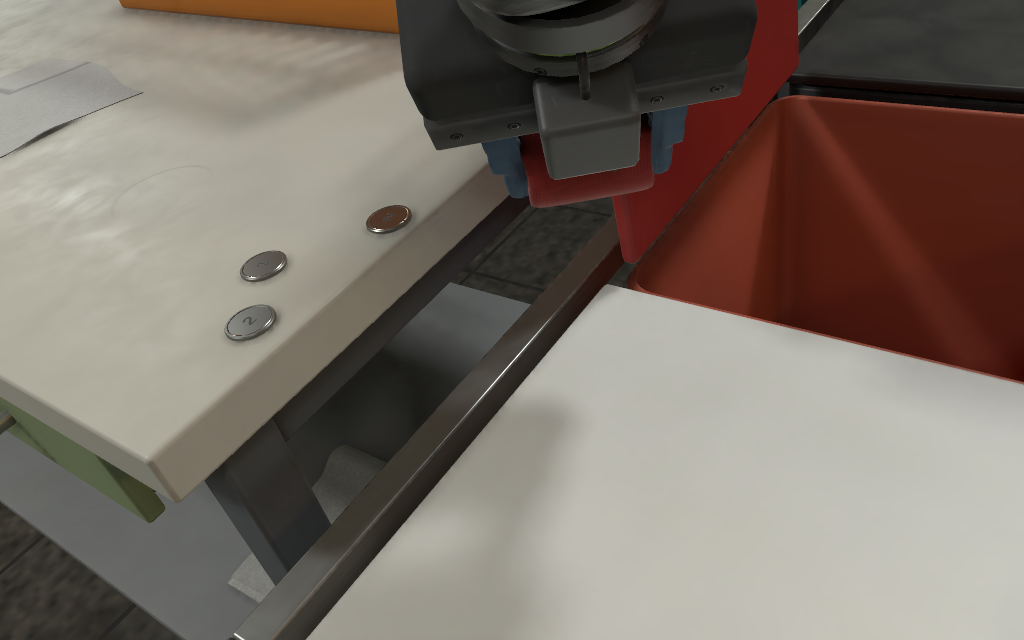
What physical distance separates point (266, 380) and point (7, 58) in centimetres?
69.4

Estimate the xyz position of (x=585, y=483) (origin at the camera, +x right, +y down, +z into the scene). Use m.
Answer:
(0.034, 0.076, 0.380)

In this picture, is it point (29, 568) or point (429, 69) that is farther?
point (29, 568)

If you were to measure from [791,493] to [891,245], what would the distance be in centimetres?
40.5

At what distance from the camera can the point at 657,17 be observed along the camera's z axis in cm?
24.2

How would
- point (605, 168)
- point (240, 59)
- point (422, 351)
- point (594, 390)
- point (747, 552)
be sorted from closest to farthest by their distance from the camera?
1. point (605, 168)
2. point (747, 552)
3. point (594, 390)
4. point (240, 59)
5. point (422, 351)

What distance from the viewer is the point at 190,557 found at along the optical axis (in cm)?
112.4

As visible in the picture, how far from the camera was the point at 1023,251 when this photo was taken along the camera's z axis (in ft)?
2.04

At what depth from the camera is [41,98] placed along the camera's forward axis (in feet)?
2.35

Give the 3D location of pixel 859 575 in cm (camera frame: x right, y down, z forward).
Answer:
(13.5, 10.0, 31.9)

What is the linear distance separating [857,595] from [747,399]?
11.1cm

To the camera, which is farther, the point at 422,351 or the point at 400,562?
the point at 422,351

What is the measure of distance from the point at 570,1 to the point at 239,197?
0.33m

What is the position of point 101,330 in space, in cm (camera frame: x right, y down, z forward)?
(-20.6, 0.5, 41.0)

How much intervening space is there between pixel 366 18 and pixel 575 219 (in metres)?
1.38

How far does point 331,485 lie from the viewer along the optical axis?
3.820ft

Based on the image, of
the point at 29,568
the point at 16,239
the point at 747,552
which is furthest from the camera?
the point at 29,568

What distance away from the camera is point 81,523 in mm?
1215

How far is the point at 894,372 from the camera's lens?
0.39m

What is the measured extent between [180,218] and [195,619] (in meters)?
0.74

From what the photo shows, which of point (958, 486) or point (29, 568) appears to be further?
point (29, 568)

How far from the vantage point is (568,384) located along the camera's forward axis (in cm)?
43.3

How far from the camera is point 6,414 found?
543mm
